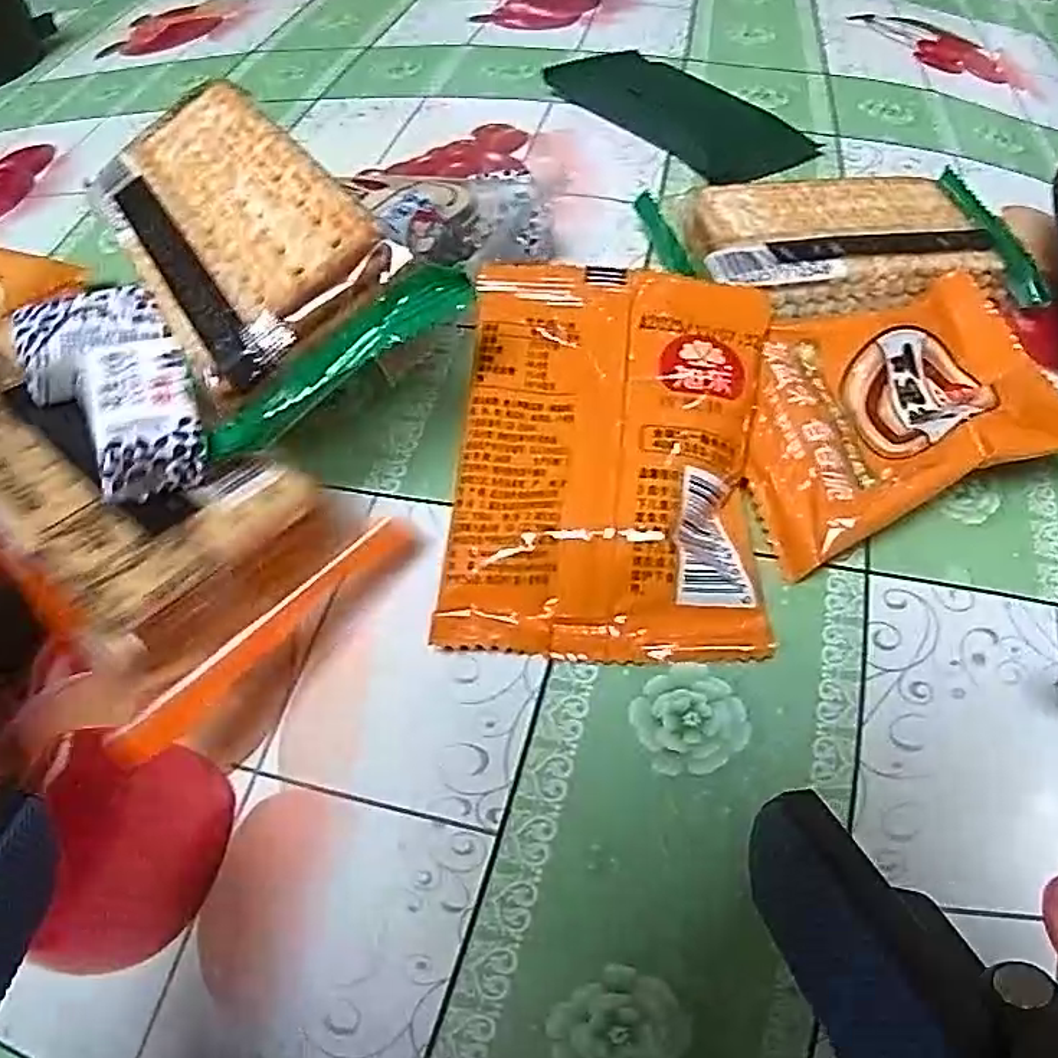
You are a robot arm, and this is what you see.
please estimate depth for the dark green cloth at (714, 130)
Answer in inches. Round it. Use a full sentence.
The z-distance from the camera to the dark green cloth at (714, 130) is 10in.

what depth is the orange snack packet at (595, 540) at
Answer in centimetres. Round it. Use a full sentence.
The camera is separated from the orange snack packet at (595, 540) by 17cm.

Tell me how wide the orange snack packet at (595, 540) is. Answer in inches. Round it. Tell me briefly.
The width of the orange snack packet at (595, 540) is 2in.

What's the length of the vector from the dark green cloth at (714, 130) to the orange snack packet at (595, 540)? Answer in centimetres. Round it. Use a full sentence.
The estimated distance from the orange snack packet at (595, 540) to the dark green cloth at (714, 130) is 18cm.

